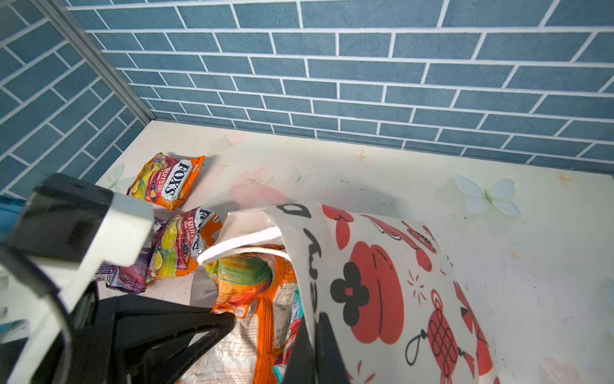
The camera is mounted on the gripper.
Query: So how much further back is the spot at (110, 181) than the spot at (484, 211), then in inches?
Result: 6.3 inches
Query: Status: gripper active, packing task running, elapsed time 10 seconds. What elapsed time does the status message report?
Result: 10 seconds
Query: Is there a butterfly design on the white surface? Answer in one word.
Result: Yes
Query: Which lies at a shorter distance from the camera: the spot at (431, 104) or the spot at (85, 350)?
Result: the spot at (85, 350)
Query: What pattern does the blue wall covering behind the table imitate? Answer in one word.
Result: Brick
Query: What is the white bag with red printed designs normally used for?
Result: Carrying items
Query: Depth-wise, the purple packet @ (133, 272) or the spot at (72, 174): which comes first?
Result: the purple packet @ (133, 272)
